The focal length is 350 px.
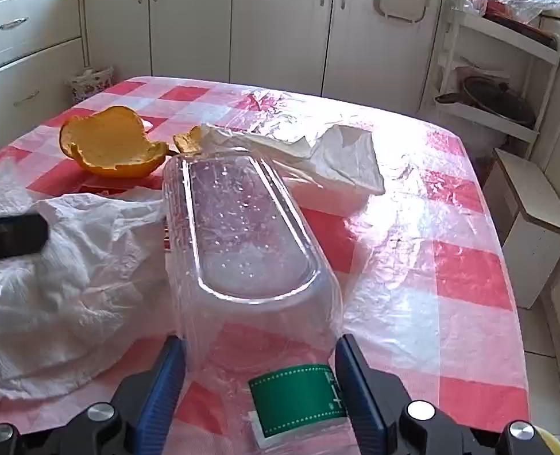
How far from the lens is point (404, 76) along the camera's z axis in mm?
1119

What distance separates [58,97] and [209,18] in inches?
29.34

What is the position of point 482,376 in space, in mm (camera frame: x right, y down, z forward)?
(104, 72, 146)

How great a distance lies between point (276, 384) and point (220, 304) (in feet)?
0.098

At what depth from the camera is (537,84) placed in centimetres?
86.7

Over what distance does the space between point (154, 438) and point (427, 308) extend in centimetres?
16.0

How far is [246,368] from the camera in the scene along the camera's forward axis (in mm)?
104

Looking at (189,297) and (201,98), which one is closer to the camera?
(189,297)

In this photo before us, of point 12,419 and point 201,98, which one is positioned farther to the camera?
point 201,98

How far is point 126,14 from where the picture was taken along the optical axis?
1201mm

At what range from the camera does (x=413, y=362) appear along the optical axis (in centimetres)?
15.4

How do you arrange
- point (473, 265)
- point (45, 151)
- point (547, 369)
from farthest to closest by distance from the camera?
point (547, 369), point (45, 151), point (473, 265)

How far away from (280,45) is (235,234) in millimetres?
1261

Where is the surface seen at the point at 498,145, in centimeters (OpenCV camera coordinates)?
(72.4, -28.4, 98.6)

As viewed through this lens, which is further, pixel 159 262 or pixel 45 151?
pixel 45 151

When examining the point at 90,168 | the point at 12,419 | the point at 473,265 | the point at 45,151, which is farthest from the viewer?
the point at 45,151

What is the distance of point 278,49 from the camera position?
119.8 cm

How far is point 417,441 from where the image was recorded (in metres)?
0.064

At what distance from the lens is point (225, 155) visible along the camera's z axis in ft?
0.520

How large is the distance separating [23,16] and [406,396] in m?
1.594

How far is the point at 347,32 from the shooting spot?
109.0 centimetres

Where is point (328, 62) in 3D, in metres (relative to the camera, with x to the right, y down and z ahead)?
(0.181, -0.601, 1.176)

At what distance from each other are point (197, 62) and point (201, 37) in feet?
0.365
